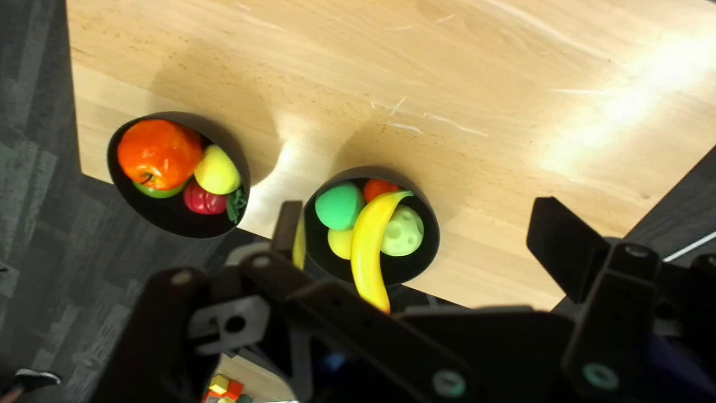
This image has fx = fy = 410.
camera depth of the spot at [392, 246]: 49.7 centimeters
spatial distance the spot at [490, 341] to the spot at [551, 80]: 40.3 centimeters
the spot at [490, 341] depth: 8.6 centimeters
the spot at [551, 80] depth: 41.8 centimeters
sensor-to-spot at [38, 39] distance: 145.2 centimeters
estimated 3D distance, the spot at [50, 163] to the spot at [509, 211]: 199.9 centimeters
